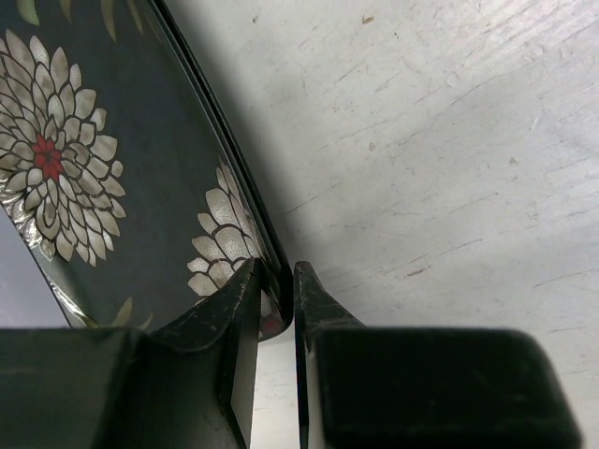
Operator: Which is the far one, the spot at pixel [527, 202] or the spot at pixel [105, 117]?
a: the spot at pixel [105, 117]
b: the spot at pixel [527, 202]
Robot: a: the spot at pixel [105, 117]
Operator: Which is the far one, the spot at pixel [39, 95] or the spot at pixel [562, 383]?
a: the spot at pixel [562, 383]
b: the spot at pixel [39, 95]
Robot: b: the spot at pixel [39, 95]
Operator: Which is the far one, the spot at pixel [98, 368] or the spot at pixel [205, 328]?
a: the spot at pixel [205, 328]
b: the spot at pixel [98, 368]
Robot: a: the spot at pixel [205, 328]
